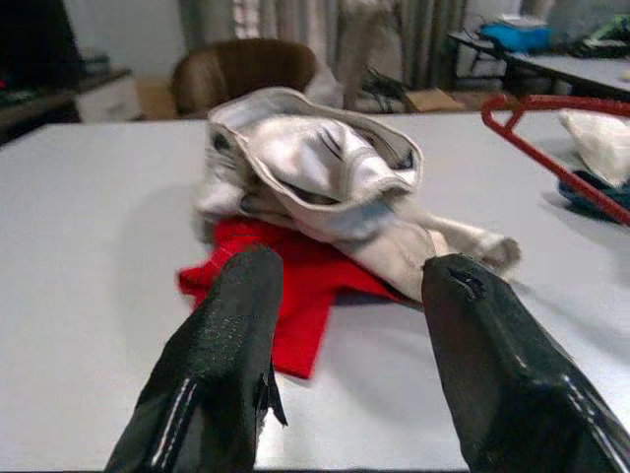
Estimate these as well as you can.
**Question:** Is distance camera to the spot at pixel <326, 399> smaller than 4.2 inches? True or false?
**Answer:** false

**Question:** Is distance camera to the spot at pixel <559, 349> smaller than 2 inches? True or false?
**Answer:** false

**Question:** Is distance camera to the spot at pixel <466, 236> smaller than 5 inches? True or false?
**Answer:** false

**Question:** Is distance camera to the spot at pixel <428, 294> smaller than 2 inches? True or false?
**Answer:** false

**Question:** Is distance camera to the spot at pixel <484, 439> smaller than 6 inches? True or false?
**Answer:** true

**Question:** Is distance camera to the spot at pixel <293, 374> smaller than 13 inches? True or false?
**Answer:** true

